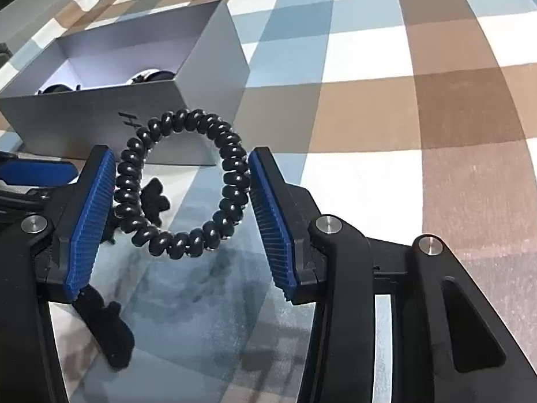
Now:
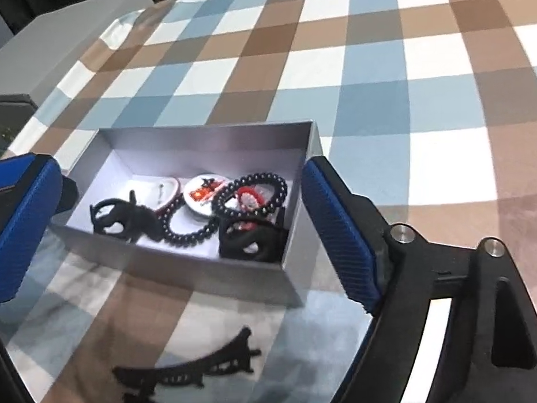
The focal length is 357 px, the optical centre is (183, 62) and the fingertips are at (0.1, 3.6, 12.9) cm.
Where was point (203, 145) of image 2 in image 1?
[140, 41]
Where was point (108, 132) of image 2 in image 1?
[64, 41]
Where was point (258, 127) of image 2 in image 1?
[179, 15]
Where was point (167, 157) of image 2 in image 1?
[113, 57]
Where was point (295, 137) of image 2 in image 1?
[210, 20]
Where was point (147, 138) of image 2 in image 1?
[97, 41]
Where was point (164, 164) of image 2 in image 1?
[110, 64]
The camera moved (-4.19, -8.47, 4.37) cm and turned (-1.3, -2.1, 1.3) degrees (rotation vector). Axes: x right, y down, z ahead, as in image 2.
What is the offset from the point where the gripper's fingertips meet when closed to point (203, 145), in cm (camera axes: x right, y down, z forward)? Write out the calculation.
Same point in image 1: (140, 41)
Lens distortion: small
With the camera's turn undone = (140, 41) rotated by (1.3, 2.1, -1.3) degrees = (153, 34)
Parallax in y = 34 - 145 = -111 px
Pixels from centre = 34 - 62 = -28 px
Depth = (focal length × move down - pixels from centre × move ahead) / parallax = (357 × (-8.47) - (-28) × 4.37) / (-111) = (-3023.79 - (-122.36)) / (-111) = -2901.43 / (-111) = 26.1 cm
Right of the camera = (x - centre x) × depth / focal length = (203 - 183) × 26.1 / 357 = 1.5 cm
Down from the camera = (y - centre y) × depth / focal length = (145 - 62) × 26.1 / 357 = 6.1 cm
Offset = (right, down, depth) - fingertips = (1.5, 6.1, 26.1) - (0.1, 3.6, 12.9) = (1.4, 2.5, 13.2) cm
Between the fingers? no
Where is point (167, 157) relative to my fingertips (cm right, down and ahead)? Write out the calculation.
Same point in image 1: (113, 57)
Lens distortion: small
With the camera's turn undone = (113, 57) rotated by (1.3, 2.1, -1.3) degrees = (126, 50)
Parallax in y = 50 - 157 = -107 px
Pixels from centre = 50 - 62 = -12 px
Depth = (focal length × move down - pixels from centre × move ahead) / parallax = (357 × (-8.47) - (-12) × 4.37) / (-107) = (-3023.79 - (-52.44)) / (-107) = -2971.35 / (-107) = 27.8 cm
Right of the camera = (x - centre x) × depth / focal length = (167 - 183) × 27.8 / 357 = -1.2 cm
Down from the camera = (y - centre y) × depth / focal length = (157 - 62) × 27.8 / 357 = 7.4 cm
Offset = (right, down, depth) - fingertips = (-1.2, 7.4, 27.8) - (0.1, 3.6, 12.9) = (-1.3, 3.8, 14.9) cm
Between the fingers? no
